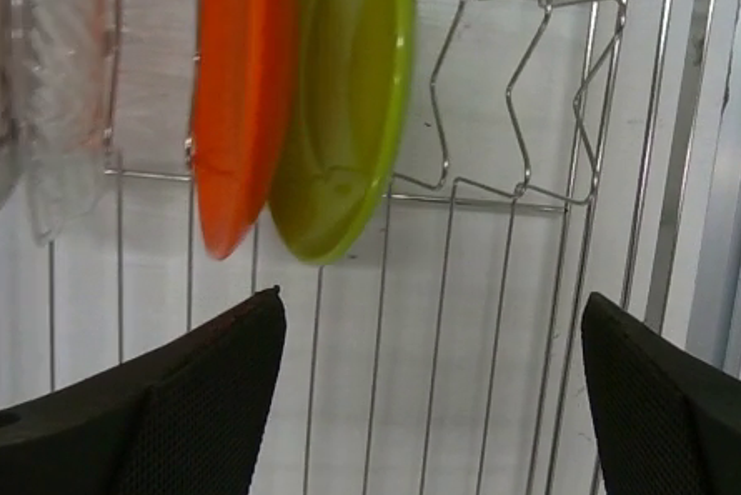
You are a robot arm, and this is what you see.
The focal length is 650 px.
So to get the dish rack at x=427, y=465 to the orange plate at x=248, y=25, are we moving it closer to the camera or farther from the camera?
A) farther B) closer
B) closer
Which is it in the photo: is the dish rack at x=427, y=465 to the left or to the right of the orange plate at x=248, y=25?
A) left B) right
B) right
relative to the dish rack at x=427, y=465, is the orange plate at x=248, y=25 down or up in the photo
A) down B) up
B) up
